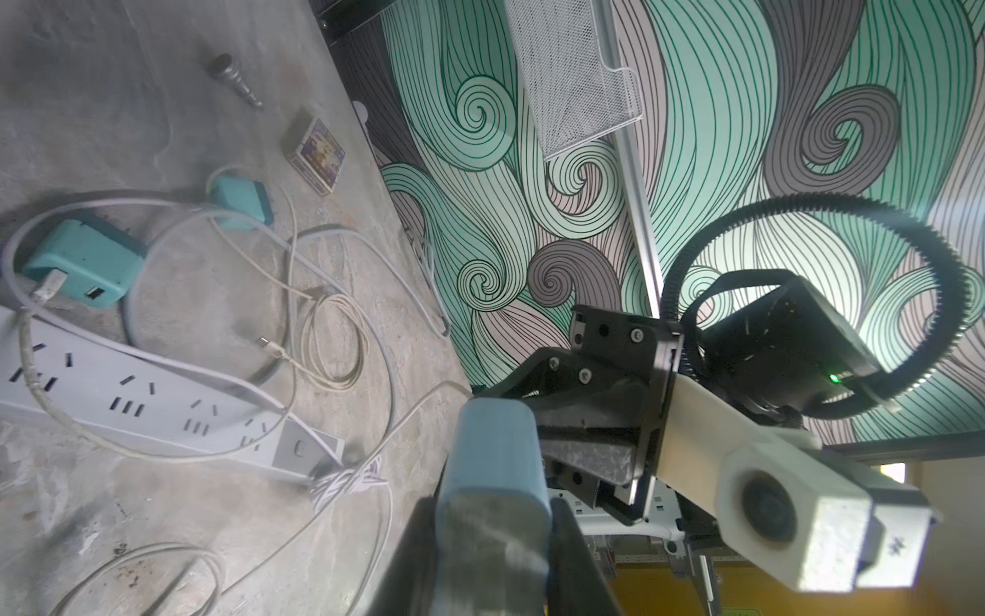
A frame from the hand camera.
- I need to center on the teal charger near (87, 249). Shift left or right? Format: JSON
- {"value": "left"}
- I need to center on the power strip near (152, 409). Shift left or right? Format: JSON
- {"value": "left"}
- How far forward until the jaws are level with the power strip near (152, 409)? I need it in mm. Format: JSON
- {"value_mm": 118}
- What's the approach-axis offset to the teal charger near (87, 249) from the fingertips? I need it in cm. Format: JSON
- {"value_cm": 15.4}
